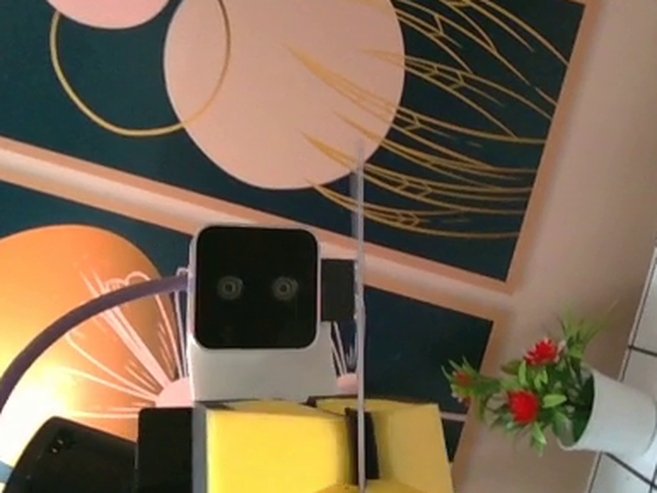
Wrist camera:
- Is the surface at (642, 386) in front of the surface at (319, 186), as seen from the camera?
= Yes
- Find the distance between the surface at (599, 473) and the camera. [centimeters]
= 61.0
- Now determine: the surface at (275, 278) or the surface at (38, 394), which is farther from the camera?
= surface at (38, 394)
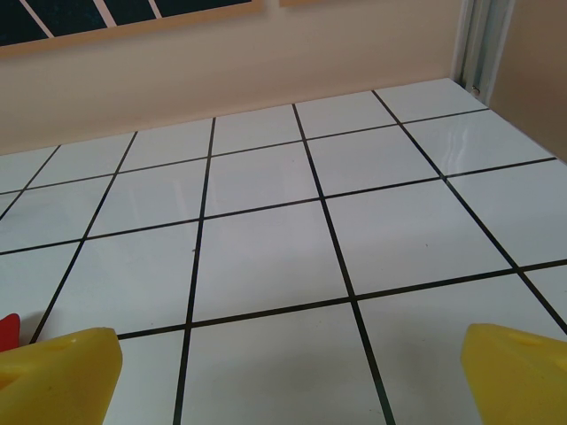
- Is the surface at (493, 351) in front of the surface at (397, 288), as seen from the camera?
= Yes
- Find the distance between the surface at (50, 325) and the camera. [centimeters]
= 22.4
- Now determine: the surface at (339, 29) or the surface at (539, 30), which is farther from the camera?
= surface at (339, 29)
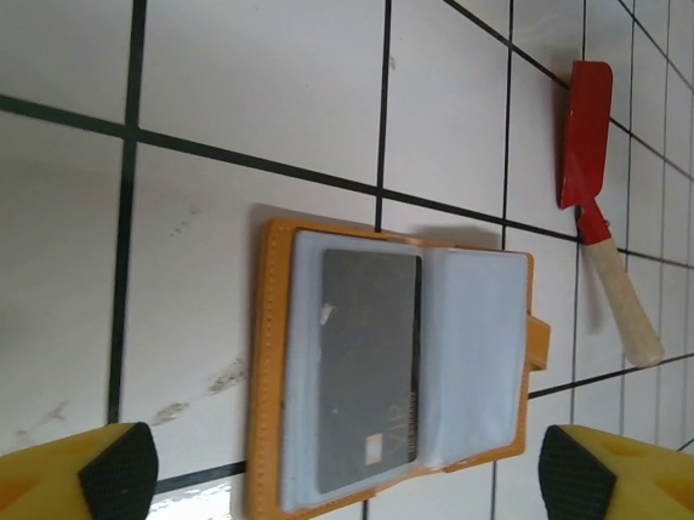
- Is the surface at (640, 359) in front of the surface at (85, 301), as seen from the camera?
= No
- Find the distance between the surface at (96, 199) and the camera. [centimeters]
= 12.6
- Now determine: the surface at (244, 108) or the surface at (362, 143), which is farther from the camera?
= surface at (362, 143)
